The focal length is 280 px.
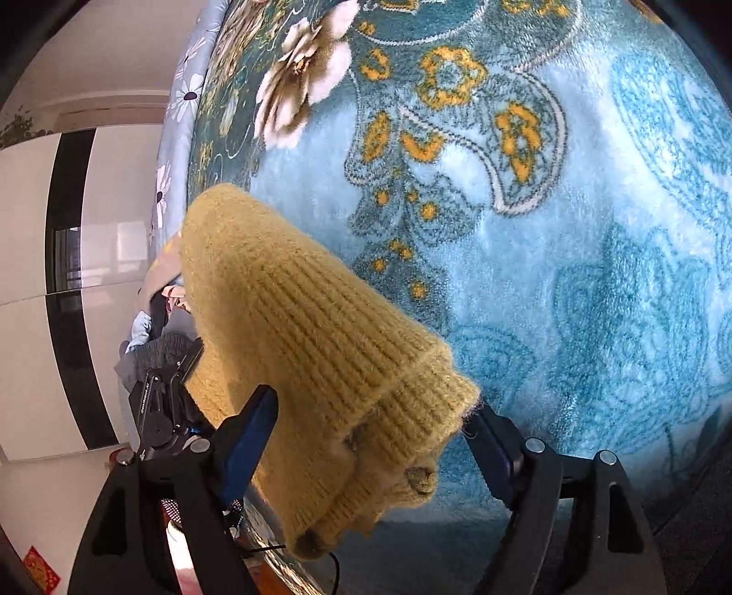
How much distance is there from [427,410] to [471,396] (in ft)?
0.048

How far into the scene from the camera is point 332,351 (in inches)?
3.71

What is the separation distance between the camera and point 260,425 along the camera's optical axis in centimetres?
8.7

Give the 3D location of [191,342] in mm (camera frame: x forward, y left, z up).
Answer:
(446, 322, -51)

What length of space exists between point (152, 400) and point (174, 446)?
55 mm

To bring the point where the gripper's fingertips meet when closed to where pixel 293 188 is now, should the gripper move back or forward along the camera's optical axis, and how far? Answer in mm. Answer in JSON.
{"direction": "forward", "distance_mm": 52}

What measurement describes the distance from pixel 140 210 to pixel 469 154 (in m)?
1.902

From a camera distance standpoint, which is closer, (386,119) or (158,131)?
(386,119)

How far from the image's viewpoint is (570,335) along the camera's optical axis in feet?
0.256

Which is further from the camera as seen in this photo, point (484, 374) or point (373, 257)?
point (373, 257)

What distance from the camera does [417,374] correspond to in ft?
0.276

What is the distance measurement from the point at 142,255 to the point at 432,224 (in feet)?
6.094

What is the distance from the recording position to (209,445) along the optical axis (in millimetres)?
70

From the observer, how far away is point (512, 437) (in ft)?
0.243

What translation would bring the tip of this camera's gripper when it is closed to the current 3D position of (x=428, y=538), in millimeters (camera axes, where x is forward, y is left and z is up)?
(12, -42, -114)

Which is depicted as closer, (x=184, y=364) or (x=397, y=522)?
(x=397, y=522)

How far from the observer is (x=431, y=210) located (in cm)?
11.2

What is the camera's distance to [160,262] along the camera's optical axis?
49.3cm

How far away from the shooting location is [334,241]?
0.159 meters

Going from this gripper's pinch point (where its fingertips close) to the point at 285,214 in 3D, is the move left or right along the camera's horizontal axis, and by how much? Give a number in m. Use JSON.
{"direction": "left", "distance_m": 0.060}

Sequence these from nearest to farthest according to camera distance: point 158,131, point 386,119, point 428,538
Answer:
point 386,119
point 428,538
point 158,131

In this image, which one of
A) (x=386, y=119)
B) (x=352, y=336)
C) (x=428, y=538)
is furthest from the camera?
(x=428, y=538)

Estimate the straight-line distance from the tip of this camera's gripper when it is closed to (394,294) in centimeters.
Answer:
4.8

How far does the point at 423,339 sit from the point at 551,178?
0.074 meters

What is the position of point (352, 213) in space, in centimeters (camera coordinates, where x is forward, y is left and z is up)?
(14.5, 0.7, 5.5)

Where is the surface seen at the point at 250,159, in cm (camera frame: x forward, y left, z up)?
(23.5, 11.5, 15.7)
